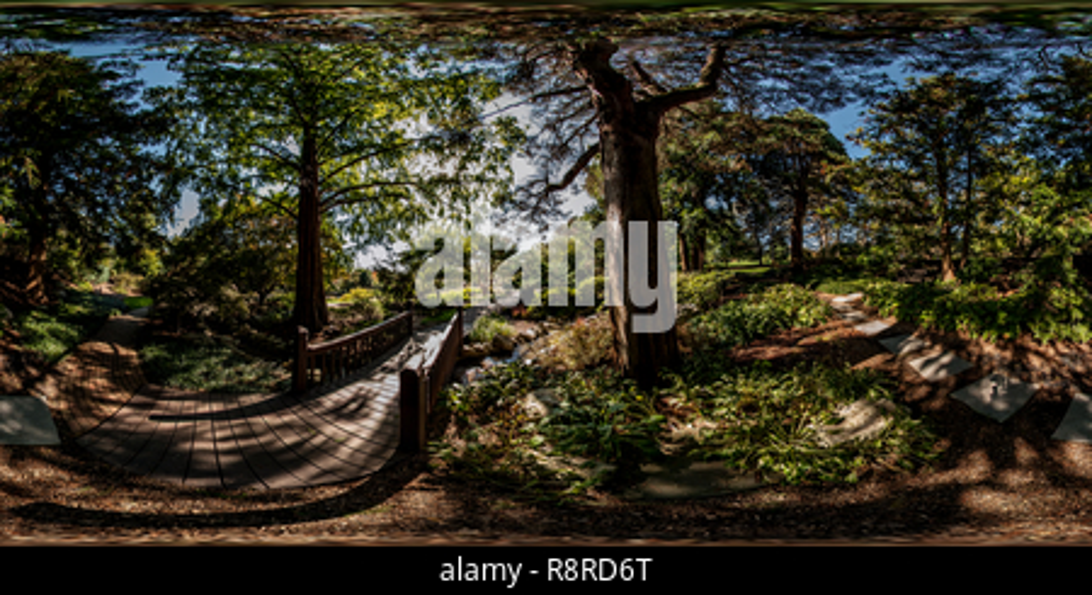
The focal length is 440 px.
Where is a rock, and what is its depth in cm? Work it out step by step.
Location: (857, 421)
Edge pixels: (819, 440), (896, 406)
Size in the image = sqrt((896 - 819)^2 + (440 - 406)^2) = 84 px
True size: about 67.5 cm
Depth = focal length * true size / size in the image = 440 * 67.5 / 84 = 353.6 cm
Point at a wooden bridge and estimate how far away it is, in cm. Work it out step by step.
Location: (263, 428)
Edge pixels: (64, 423), (438, 394)
Size in the image = sqrt((438 - 64)^2 + (423 - 394)^2) = 375 px
True size: about 264.7 cm
Depth = focal length * true size / size in the image = 440 * 264.7 / 375 = 310.6 cm
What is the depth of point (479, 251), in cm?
378.8
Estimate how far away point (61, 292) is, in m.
3.05
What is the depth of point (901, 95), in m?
3.56
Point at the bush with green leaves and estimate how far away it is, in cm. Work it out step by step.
Location: (794, 421)
Edge pixels: (670, 389), (935, 443)
Size in the image = sqrt((935 - 670)^2 + (443 - 389)^2) = 270 px
True size: about 224.0 cm
Depth = focal length * true size / size in the image = 440 * 224.0 / 270 = 365.0 cm
